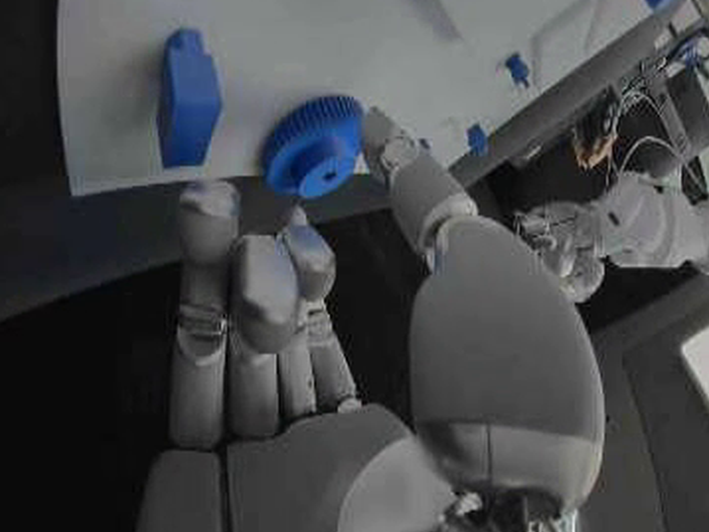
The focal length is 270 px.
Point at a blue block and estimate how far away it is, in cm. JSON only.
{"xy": [188, 99], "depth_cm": 4.9}
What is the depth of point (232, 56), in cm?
7.1
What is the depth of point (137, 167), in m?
0.081
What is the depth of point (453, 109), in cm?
19.7
